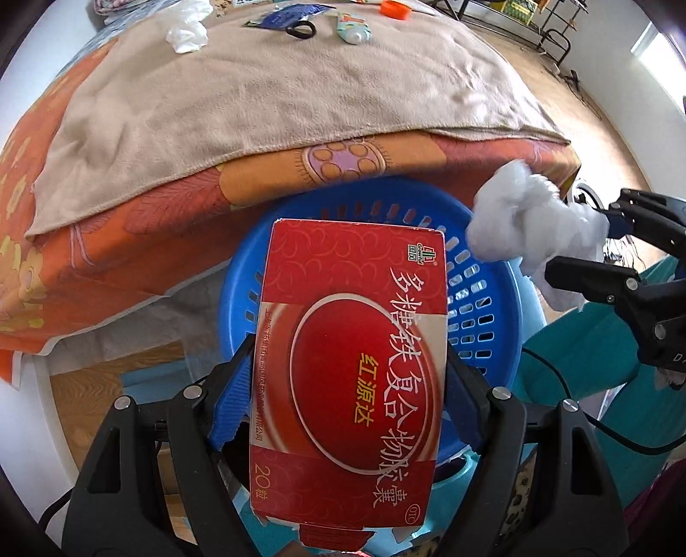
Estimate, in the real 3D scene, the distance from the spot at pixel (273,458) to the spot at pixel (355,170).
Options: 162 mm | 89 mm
162 mm
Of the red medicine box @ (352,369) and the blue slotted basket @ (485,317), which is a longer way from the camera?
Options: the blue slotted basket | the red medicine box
the blue slotted basket
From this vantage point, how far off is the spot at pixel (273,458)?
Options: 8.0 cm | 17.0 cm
8.0 cm
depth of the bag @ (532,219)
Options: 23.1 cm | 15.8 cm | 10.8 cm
10.8 cm
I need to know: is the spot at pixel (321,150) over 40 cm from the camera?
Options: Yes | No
No
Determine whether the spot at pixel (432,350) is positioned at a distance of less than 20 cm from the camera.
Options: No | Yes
Yes
